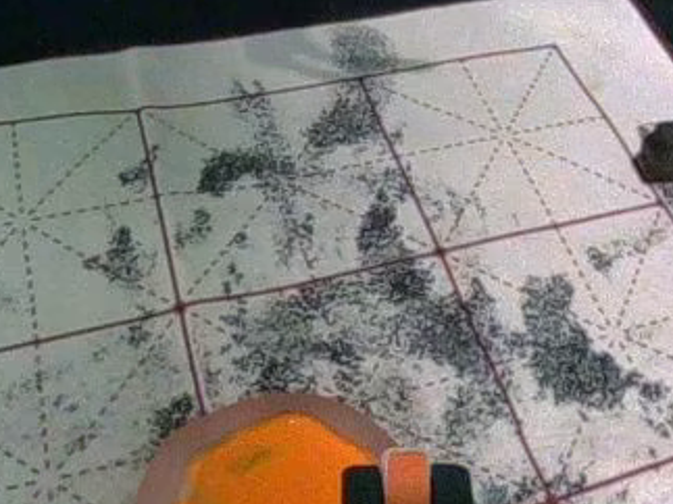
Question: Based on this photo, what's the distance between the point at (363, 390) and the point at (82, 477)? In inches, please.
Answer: roughly 3.6 in

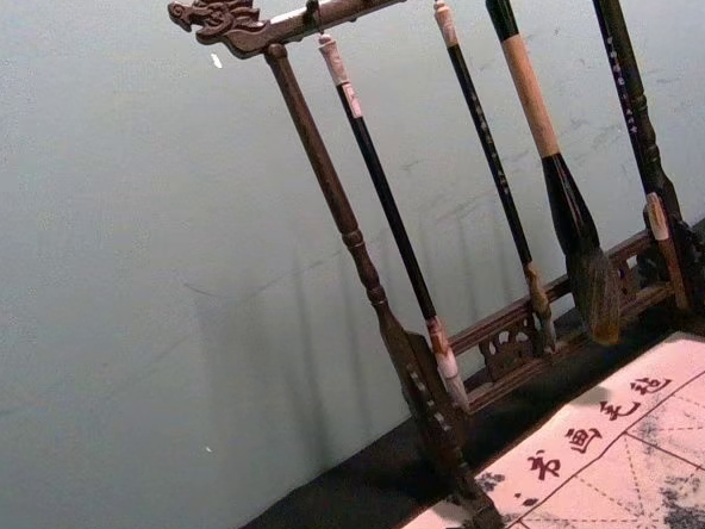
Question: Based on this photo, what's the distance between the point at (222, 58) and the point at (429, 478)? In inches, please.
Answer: roughly 13.5 in

